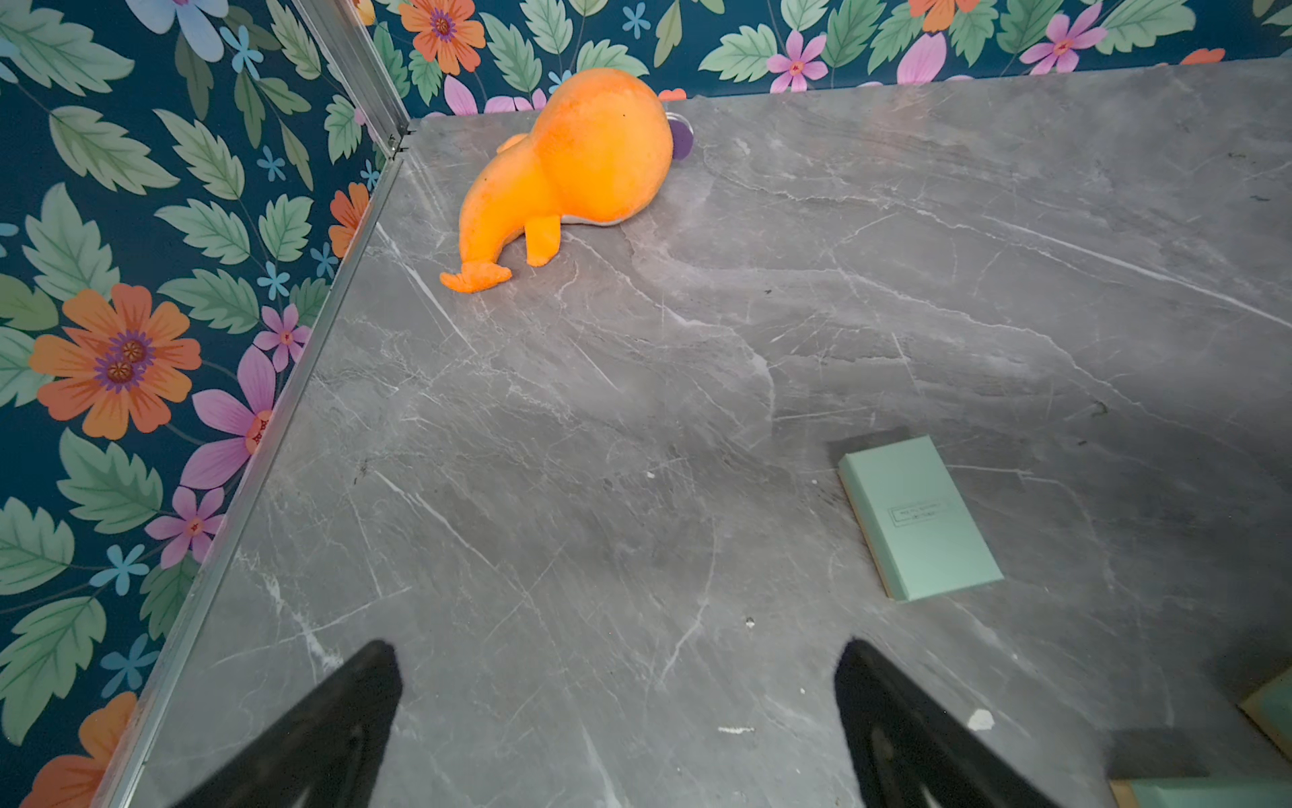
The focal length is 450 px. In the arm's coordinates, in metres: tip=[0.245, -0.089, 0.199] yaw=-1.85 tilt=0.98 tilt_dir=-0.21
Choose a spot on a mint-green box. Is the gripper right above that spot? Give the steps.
Mint-green box: at (922, 534)
Going straight down, the gripper lands at: (658, 672)
Offset right in the image ≈ 0.153 m
Offset up in the image ≈ 0.062 m
Image right, in the arm's axes = (cos(yaw), sin(yaw)) = (cos(-1.85), sin(-1.85)) = (-0.276, -0.961)
Image up, in the arm's axes = (-sin(yaw), cos(yaw)) = (0.961, -0.276)
Move = offset right · image right + offset up · image up = 0.153 · (-0.276, -0.961) + 0.062 · (0.961, -0.276) = (0.017, -0.164) m
Target = tip + move = (0.245, -0.089) + (0.017, -0.164) = (0.262, -0.253) m
Length of the move = √(0.017² + (-0.164)²) = 0.165 m
Lined up (within 0.02 m)? 0.165 ≥ 0.02, so no
